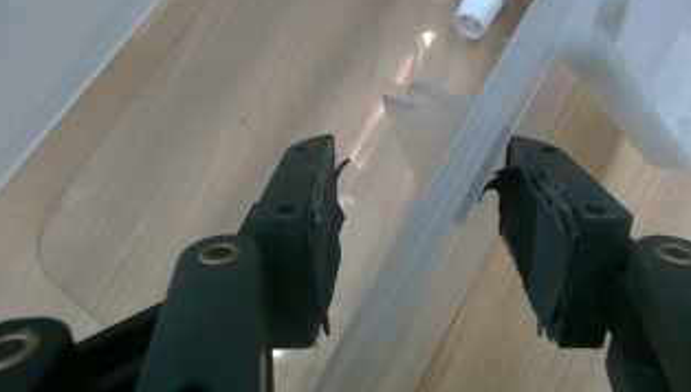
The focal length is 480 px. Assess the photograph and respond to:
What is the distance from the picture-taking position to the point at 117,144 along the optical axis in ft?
0.73

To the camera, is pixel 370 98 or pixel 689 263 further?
pixel 370 98

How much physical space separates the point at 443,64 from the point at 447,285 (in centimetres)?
8.9

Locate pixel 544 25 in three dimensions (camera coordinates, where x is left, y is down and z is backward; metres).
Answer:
(-0.035, -0.030, -0.081)

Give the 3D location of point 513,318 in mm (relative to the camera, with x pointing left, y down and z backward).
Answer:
(-54, 39, -151)

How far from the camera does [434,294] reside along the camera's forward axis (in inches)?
6.31

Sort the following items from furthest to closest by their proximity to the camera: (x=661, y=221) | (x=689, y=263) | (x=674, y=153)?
(x=661, y=221) → (x=674, y=153) → (x=689, y=263)

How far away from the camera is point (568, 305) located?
0.257ft

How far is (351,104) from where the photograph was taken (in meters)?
0.20

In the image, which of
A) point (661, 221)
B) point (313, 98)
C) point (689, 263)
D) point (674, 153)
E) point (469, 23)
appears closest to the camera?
point (689, 263)

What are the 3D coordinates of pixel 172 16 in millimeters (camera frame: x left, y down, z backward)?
(85, -89, -241)

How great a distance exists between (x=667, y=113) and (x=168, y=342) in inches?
4.09

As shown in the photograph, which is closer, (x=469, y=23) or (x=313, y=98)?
(x=469, y=23)

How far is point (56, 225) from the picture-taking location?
21.6 cm

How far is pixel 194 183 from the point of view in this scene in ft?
0.67

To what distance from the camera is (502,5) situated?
0.18m

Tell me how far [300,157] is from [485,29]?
0.366 feet

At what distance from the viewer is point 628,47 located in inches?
3.41

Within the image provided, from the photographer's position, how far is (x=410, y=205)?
0.17m

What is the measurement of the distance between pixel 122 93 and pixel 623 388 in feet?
0.76

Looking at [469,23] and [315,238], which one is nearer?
[315,238]

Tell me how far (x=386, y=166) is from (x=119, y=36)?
0.520ft

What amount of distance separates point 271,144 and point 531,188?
0.13 m
